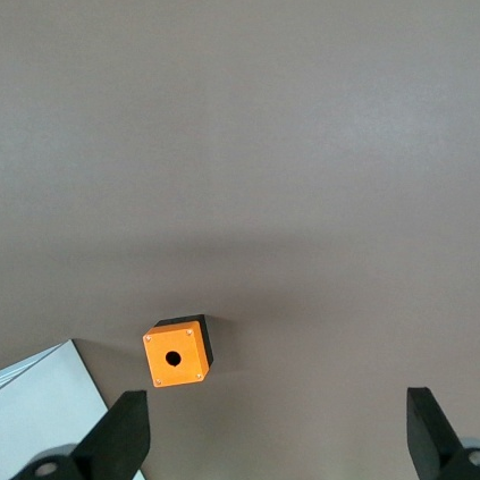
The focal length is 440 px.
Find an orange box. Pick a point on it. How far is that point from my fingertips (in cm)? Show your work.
Where the fingertips would meet: pixel (277, 395), depth ≈ 16.4 cm
Orange box: pixel (179, 353), depth ≈ 60.7 cm
Forward = object depth − fingertip depth = 60.7 − 16.4 = 44.3 cm
Right of the fingertips ≈ -16.5 cm
Down from the fingertips ≈ 10.4 cm
Straight-line distance = √(forward² + right² + down²) = √(44.3² + (-16.5)² + 10.4²) = 48.4 cm
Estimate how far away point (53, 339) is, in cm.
67.7
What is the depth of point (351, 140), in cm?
61.8
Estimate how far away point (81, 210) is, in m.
0.65
